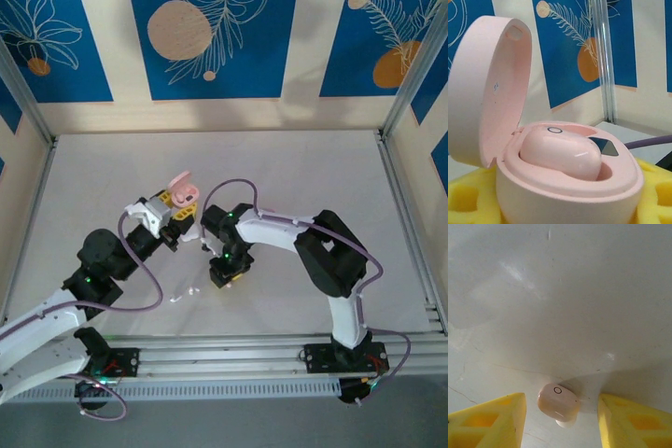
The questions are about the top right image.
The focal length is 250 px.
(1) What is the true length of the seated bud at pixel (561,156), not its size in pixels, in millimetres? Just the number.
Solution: 20
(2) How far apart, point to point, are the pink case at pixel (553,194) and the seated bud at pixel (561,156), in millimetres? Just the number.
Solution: 10
